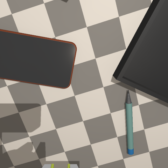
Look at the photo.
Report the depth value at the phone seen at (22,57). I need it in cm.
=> The depth is 28.3 cm.
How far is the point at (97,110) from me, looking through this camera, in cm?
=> Looks like 32.8 cm.
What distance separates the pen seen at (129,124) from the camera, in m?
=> It's roughly 0.329 m from the lens.
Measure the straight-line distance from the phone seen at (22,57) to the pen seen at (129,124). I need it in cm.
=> 20.6 cm
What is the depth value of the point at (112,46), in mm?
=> Roughly 298 mm.
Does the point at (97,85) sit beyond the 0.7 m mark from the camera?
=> No.
